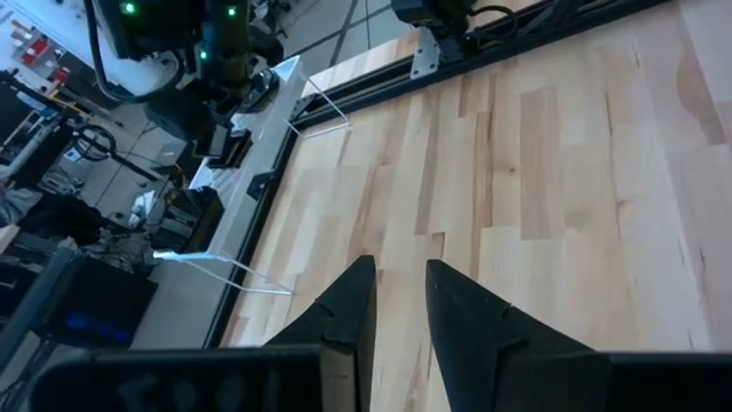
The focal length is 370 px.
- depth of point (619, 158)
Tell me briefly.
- The image puts point (619, 158) at a depth of 37 centimetres.
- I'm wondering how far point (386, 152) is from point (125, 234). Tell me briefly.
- The distance from point (125, 234) to point (386, 152) is 334 centimetres.
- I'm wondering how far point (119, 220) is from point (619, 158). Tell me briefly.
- distance from point (619, 158) to point (119, 220) is roughly 379 centimetres
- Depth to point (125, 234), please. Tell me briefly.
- From the lens, point (125, 234) is about 315 centimetres away.
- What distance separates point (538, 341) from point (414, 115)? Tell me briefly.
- The straight-line distance between point (538, 341) and point (414, 115) is 56 centimetres.
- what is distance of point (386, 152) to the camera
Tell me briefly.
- Point (386, 152) lies at roughly 59 centimetres from the camera.
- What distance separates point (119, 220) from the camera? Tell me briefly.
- Point (119, 220) sits 325 centimetres from the camera.
